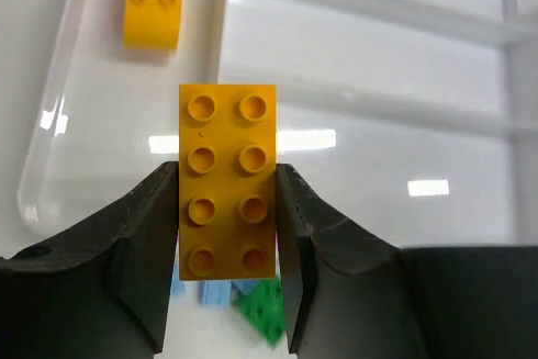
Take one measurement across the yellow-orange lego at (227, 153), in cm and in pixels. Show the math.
Actual span: about 6.2 cm
Opposite edges: (227, 85), (227, 278)
Span in pixels = 278 - 85 = 193 px
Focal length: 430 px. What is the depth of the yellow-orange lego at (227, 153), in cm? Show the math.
Distance = focal length * actual span / span in pixels = 430 * 6.2 / 193 = 13.8 cm
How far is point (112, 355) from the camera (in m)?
0.074
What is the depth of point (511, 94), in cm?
35.7
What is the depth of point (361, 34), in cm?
32.4
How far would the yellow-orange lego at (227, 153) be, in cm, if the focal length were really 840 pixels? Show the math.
Distance = focal length * actual span / span in pixels = 840 * 6.2 / 193 = 27.0 cm
